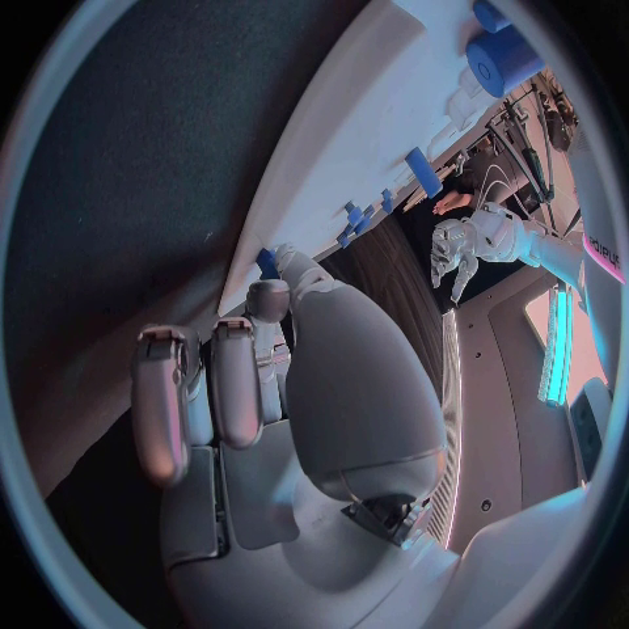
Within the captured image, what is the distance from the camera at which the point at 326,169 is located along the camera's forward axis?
2.67 inches

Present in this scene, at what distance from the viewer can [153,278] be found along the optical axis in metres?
0.067

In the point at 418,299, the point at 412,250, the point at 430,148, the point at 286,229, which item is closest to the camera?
the point at 286,229

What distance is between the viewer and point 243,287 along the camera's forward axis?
6.47 inches

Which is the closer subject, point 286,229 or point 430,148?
point 286,229

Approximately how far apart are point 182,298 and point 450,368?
8.041 ft

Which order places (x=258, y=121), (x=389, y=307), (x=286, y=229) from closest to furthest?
(x=258, y=121) → (x=286, y=229) → (x=389, y=307)

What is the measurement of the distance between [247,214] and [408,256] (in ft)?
7.908

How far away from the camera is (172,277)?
8.0 cm

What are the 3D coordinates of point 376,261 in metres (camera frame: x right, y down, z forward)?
(0.531, -0.333, 1.314)

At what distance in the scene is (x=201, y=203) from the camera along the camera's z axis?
6.1 cm

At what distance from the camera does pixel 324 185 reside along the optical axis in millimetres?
80

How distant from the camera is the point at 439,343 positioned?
1919 mm

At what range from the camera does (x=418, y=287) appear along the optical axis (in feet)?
6.309

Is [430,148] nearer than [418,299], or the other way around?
[430,148]

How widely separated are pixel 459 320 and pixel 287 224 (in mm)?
3123

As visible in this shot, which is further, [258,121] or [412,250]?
[412,250]

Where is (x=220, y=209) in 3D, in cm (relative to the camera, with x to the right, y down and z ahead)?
(-4.3, -4.1, 7.3)

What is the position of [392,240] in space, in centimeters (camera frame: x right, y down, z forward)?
(92.7, -65.8, 178.5)

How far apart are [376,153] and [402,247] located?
232.7 cm

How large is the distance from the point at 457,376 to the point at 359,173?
2.299 m

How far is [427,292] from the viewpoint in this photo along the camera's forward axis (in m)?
2.206

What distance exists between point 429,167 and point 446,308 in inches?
127.20
